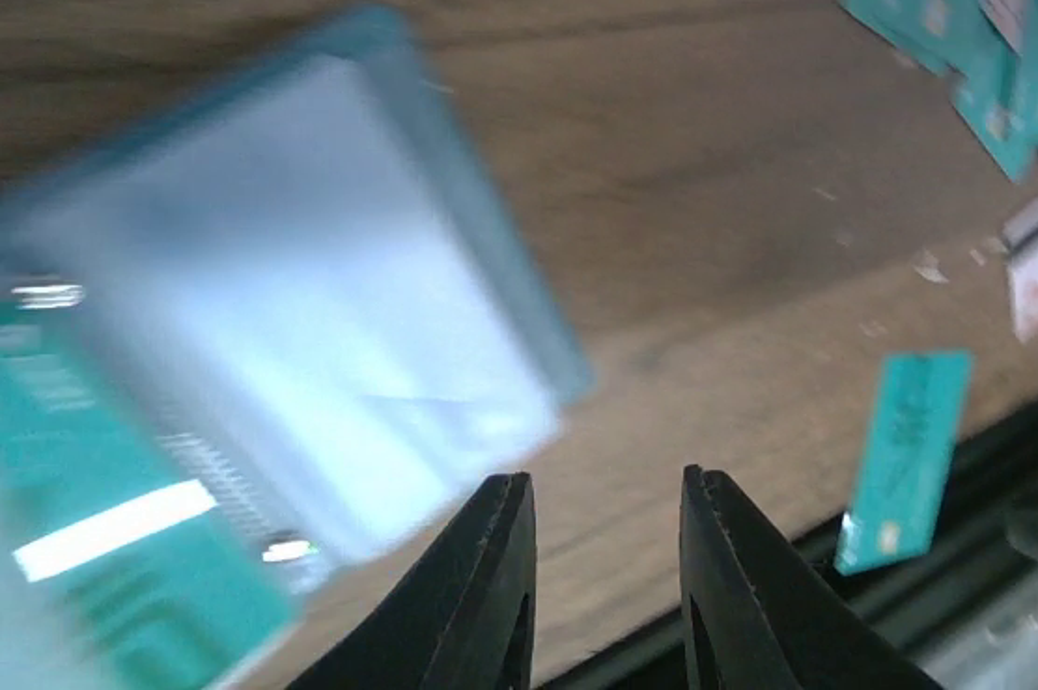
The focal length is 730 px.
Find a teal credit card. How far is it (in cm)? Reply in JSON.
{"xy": [889, 523], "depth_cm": 28.4}
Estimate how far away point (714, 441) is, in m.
0.224
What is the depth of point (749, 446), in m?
0.233
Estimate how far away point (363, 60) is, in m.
0.139
